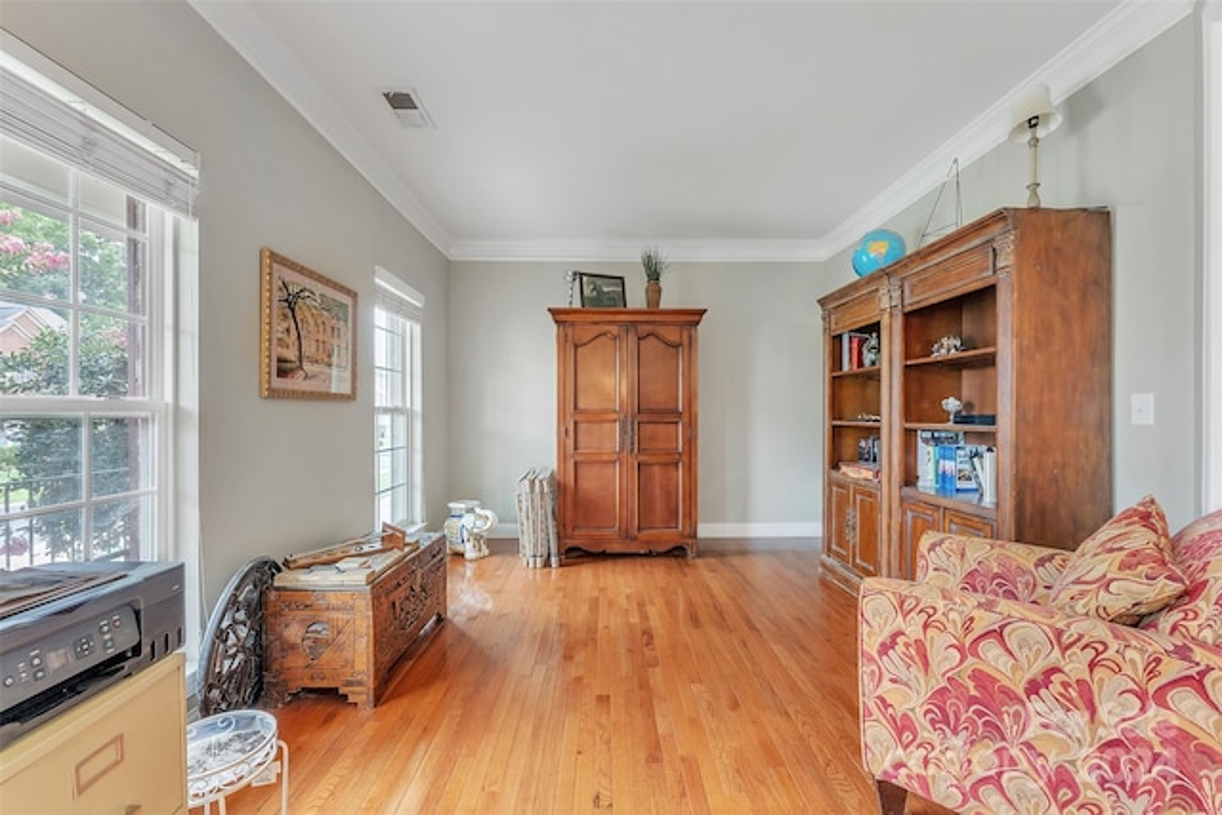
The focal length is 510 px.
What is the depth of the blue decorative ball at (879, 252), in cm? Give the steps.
Edge pixels: (851, 265), (904, 239)
Real size ≈ 35.4 cm
Apparent size = √((904 - 851)² + (265 - 239)²) = 59 px
Distance from the camera = focal length · real size / apparent size = 510 · 35.4 / 59 = 306.0 cm
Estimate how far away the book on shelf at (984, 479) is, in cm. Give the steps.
Edge pixels: (984, 445), (984, 504)
Real size ≈ 27.0 cm
Apparent size = 504 - 445 = 59 px
Distance from the camera = focal length · real size / apparent size = 510 · 27.0 / 59 = 233.4 cm
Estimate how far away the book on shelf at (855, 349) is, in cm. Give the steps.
Edge pixels: (856, 332), (856, 369)
Real size ≈ 25.4 cm
Apparent size = 369 - 332 = 37 px
Distance from the camera = focal length · real size / apparent size = 510 · 25.4 / 37 = 350.1 cm
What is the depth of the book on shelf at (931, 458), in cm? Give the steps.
Edge pixels: (932, 430), (932, 488)
Real size ≈ 31.9 cm
Apparent size = 488 - 430 = 58 px
Distance from the camera = focal length · real size / apparent size = 510 · 31.9 / 58 = 280.5 cm
